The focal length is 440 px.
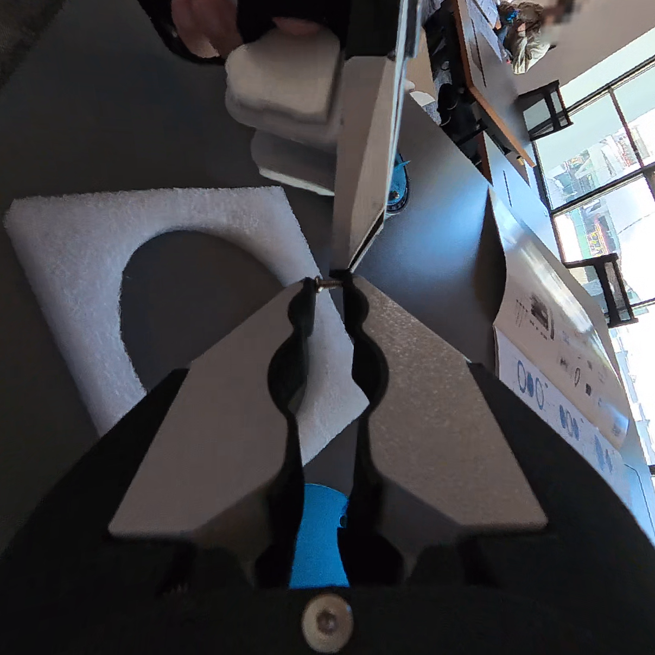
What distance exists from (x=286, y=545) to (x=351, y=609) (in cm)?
12.7

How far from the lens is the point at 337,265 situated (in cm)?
14.5

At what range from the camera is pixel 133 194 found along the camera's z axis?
16.1cm

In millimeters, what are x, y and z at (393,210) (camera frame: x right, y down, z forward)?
(44, -77, 283)

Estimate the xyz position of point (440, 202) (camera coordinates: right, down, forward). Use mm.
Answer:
(102, -112, 384)

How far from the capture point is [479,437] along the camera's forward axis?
0.078 metres

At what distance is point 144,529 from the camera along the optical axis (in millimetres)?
65

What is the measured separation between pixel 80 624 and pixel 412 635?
4.0cm

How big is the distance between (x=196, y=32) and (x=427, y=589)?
0.203 m

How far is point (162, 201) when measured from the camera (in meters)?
0.170

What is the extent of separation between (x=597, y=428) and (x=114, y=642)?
54.9 centimetres

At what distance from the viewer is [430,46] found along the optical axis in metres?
3.371

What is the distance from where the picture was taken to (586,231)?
13.280 feet

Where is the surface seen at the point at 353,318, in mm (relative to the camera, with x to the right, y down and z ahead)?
(8, -3, 124)

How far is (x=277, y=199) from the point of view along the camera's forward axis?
0.697 ft

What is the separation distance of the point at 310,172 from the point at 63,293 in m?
0.098

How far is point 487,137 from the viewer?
210.8 centimetres
